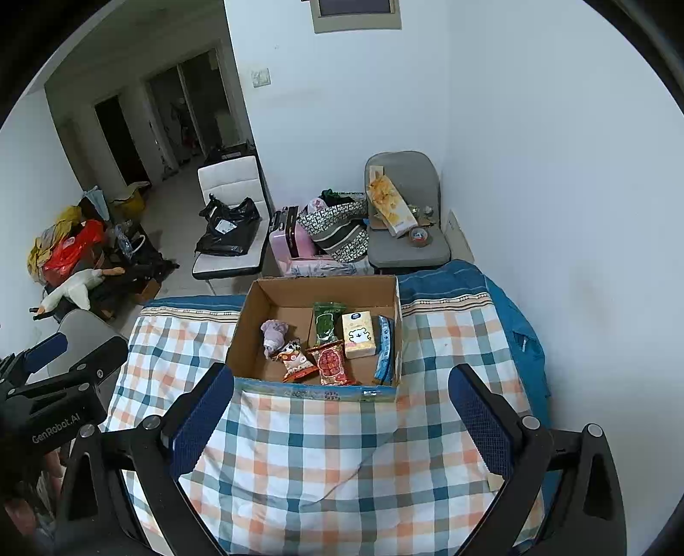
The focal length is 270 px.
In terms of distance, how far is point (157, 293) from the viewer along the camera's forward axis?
71.04 inches

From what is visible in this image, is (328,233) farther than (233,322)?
Yes

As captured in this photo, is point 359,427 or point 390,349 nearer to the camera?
point 359,427

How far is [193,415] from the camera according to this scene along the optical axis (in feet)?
0.222

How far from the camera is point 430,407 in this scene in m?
0.456

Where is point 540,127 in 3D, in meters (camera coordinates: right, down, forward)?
(0.449, -0.348, 0.400)

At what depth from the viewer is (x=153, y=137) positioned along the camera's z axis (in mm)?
2994

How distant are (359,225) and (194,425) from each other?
1.308 metres

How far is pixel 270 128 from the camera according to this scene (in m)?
1.179

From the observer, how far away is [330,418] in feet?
1.518

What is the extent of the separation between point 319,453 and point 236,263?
1.100 metres

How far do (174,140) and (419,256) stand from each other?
14.826ft

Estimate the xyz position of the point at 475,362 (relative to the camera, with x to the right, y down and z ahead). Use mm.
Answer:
(289, 179, 500)

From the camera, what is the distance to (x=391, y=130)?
3.787 ft

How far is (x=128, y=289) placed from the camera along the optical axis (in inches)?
63.70

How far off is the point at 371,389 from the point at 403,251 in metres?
0.878

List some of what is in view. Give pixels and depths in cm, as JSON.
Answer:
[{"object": "lilac plush toy", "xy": [273, 336], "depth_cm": 55.9}, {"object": "cream tissue pack", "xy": [358, 336], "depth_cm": 53.7}, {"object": "checked quilt", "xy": [325, 462], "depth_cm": 40.4}, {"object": "open cardboard box", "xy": [251, 316], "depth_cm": 57.4}, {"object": "green packet", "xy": [326, 319], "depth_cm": 58.4}, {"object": "blue pouch", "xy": [384, 350], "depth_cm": 53.3}]

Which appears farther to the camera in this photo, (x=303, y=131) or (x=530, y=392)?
(x=303, y=131)
